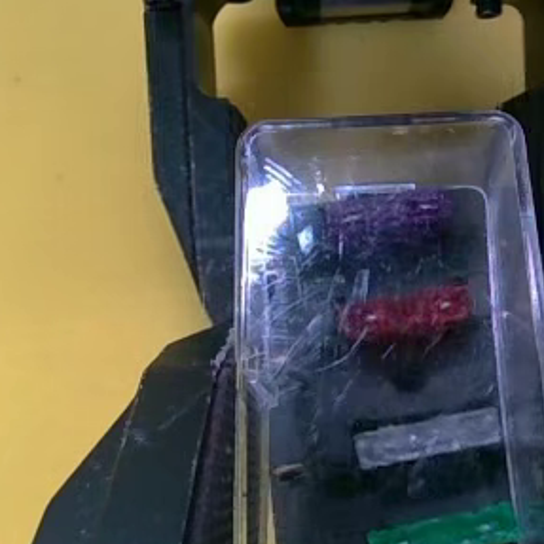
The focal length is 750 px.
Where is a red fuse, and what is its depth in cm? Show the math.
Pixel: (427, 313)
Opposite edges: (340, 329), (472, 305)
Size in pixels = √((472 - 340)² + (329 - 305)²) = 134 px
Real size ≈ 1.7 cm
Distance from the camera = focal length · real size / size in pixels = 750 · 1.7 / 134 = 9.5 cm
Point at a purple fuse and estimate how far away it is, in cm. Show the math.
Pixel: (368, 222)
Opposite edges: (329, 227), (450, 217)
Size in pixels = √((450 - 329)² + (227 - 217)²) = 121 px
Real size ≈ 1.6 cm
Distance from the camera = focal length · real size / size in pixels = 750 · 1.6 / 121 = 9.9 cm
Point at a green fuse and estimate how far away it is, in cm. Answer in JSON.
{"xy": [465, 531], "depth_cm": 8.8}
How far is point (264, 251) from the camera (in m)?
0.10
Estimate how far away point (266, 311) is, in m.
0.10
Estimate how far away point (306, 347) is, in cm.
9.4
